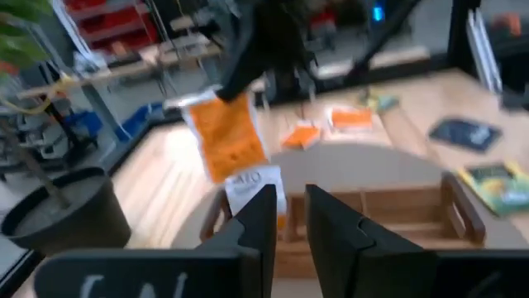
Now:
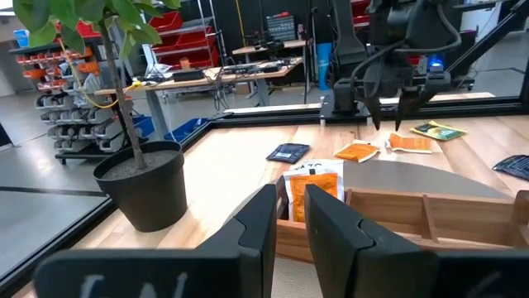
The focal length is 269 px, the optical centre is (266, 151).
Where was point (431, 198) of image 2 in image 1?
[367, 192]
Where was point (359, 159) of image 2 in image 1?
[303, 144]
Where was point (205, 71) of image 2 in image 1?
[143, 54]
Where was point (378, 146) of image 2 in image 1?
[321, 125]
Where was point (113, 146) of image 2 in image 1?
[58, 151]
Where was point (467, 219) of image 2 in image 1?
[402, 205]
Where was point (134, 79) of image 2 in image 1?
[62, 73]
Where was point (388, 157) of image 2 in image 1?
[332, 137]
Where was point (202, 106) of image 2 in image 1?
[149, 90]
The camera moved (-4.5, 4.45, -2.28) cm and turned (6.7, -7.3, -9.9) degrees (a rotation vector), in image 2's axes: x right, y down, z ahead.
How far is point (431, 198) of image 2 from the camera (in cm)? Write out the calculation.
Match in image 1: (367, 192)
Lens distortion: small
With the camera's turn undone = (367, 192) rotated by (-6.7, 7.3, 9.9) degrees = (400, 250)
Parallax in y = 250 - 198 = 52 px
Pixels from centre = 250 - 151 = 99 px
Depth = (focal length * move down - pixels from centre * move ahead) / parallax = (269 * 4.45 - 99 * (-2.28)) / 52 = (1197.05 - (-225.72)) / 52 = 1422.77 / 52 = 27.4 cm
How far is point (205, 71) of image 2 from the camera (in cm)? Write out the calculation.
Match in image 1: (143, 54)
Lens distortion: small
With the camera's turn undone = (143, 54) rotated by (-6.7, 7.3, 9.9) degrees = (200, 76)
Parallax in x = 200 - 205 = -5 px, too small to triangulate
Depth: about 231.7 cm
